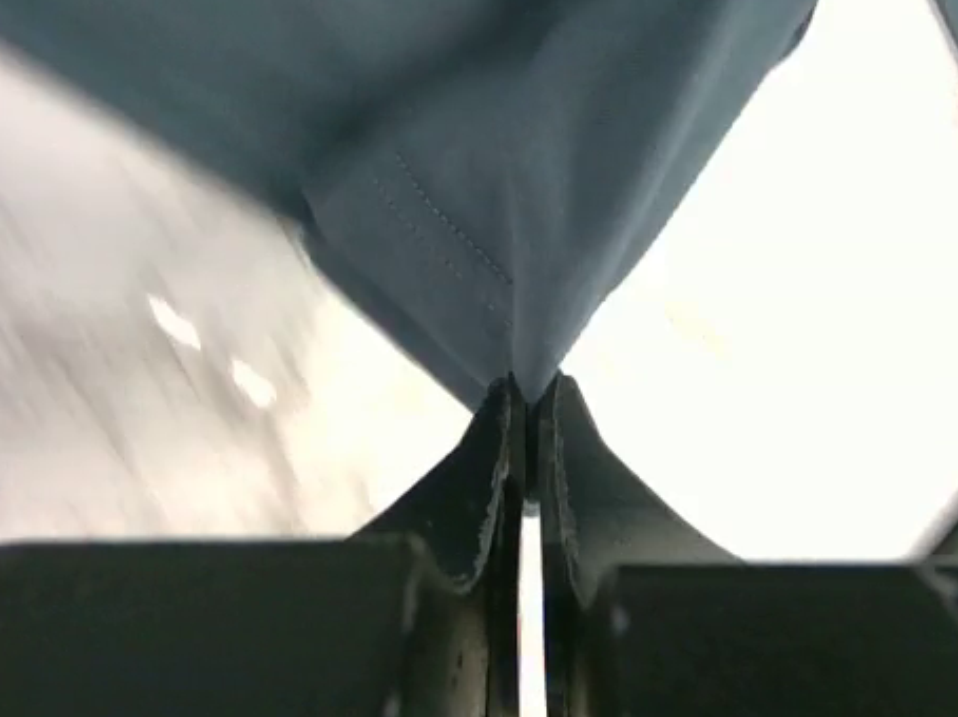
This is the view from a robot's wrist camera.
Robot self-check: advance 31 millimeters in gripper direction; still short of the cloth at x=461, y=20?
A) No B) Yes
B
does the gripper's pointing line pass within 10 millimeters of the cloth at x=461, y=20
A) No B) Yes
A
